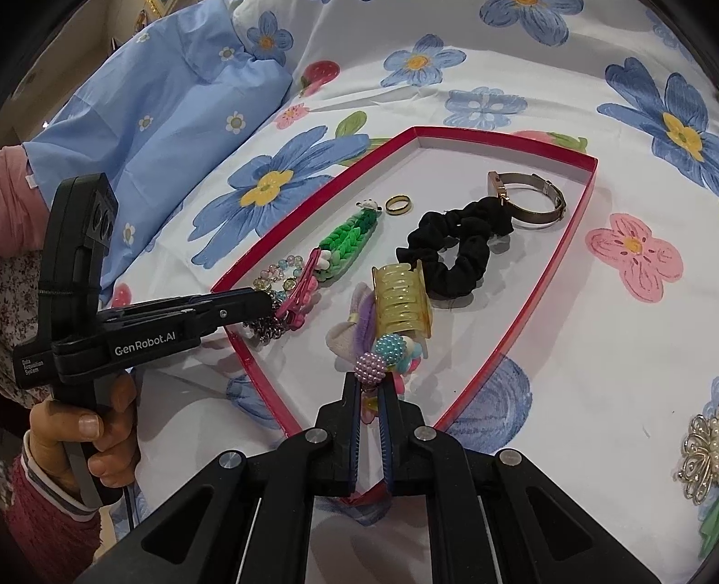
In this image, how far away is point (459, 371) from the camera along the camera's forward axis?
130 mm

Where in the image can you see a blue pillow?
[146, 109]

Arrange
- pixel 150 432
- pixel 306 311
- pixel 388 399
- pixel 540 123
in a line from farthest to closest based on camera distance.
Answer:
pixel 540 123 → pixel 306 311 → pixel 150 432 → pixel 388 399

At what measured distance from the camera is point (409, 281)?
5.41 inches

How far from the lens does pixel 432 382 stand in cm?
13.2

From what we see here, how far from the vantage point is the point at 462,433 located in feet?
0.354

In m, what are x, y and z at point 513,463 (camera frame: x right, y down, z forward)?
(0.043, 0.047, 0.058)

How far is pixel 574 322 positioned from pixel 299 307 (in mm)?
172

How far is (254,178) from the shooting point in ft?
1.267

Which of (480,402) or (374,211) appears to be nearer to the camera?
(480,402)

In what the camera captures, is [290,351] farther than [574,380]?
Yes

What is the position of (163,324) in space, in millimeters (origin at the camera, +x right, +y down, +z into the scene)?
(-89, 14, 104)

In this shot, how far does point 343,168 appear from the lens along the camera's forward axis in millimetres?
292

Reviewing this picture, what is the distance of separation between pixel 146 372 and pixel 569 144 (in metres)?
0.411

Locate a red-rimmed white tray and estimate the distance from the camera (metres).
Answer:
(579, 207), 0.129 metres

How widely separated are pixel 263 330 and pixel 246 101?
0.547 metres

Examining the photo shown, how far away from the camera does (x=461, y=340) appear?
0.458 feet

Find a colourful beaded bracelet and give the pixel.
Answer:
(383, 354)

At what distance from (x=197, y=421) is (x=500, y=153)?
0.322m

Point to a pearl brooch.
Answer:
(705, 450)

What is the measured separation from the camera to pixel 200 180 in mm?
477
